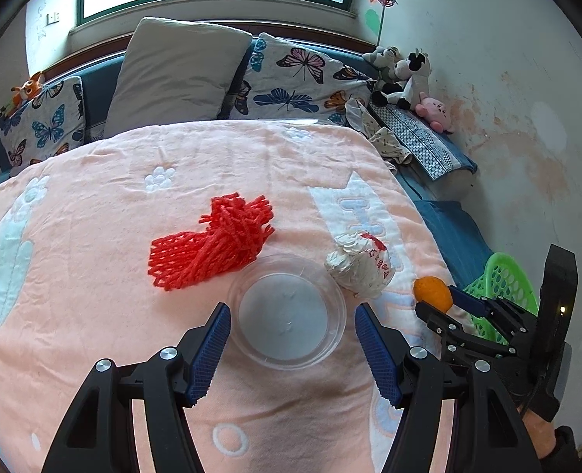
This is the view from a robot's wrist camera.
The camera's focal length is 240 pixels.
1. Need to know the nearer one: pixel x=336, y=129 or pixel x=182, y=215.
Pixel x=182, y=215
2. Can you tell me which is farther away, pixel x=310, y=254 or pixel x=219, y=125?
Pixel x=219, y=125
3. Can you tell me which is farther away, pixel x=395, y=214 or pixel x=258, y=116?
Pixel x=258, y=116
4. Range to pixel x=358, y=136?
377 mm
5. What distance separates pixel x=258, y=116 from pixel x=182, y=215?
781 mm
